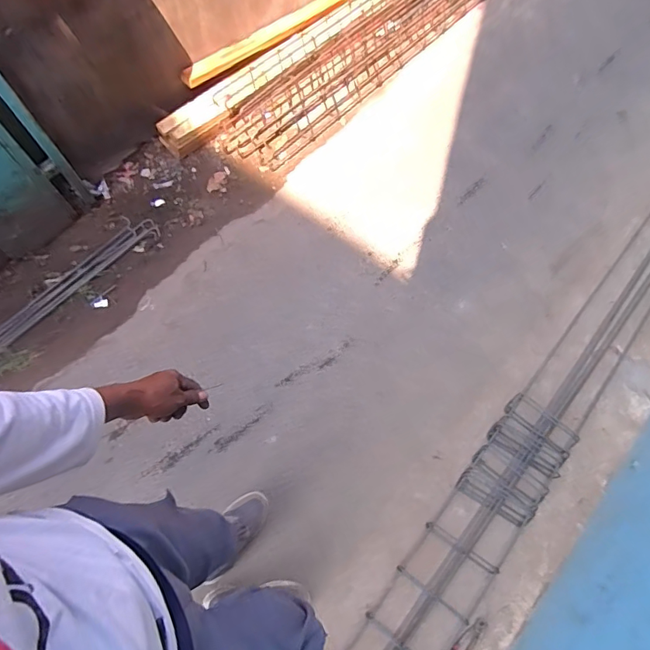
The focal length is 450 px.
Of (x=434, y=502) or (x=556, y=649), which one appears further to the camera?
(x=434, y=502)

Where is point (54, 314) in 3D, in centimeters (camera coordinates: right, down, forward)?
(-92.3, -2.6, 157.2)

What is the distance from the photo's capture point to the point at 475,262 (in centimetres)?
162.4

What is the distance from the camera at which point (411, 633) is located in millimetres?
1196

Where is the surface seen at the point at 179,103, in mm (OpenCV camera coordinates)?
(-540, -819, 1761)

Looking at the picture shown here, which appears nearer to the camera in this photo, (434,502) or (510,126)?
(434,502)

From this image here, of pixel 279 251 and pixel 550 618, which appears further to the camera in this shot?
pixel 279 251

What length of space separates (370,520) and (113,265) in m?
1.27

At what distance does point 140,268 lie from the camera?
5.510ft

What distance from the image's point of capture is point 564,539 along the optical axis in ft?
4.26

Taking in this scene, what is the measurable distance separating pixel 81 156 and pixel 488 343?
5.109 ft

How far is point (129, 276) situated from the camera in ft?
5.44

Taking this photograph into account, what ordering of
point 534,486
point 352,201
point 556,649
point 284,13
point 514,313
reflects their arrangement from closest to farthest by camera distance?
point 556,649
point 534,486
point 514,313
point 352,201
point 284,13

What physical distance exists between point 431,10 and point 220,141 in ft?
3.78

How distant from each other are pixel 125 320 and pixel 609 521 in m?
1.67

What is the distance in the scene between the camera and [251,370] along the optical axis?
151.7 cm

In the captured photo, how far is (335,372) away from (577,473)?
863 millimetres

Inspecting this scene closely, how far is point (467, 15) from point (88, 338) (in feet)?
6.96

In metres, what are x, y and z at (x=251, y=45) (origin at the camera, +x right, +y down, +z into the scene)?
(-0.285, -1.085, 1.848)

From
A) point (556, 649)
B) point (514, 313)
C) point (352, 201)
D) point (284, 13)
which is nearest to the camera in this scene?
point (556, 649)

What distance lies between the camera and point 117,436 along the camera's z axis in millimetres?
1405

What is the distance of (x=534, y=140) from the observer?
1829 mm

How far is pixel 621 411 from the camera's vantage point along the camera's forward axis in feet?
4.72
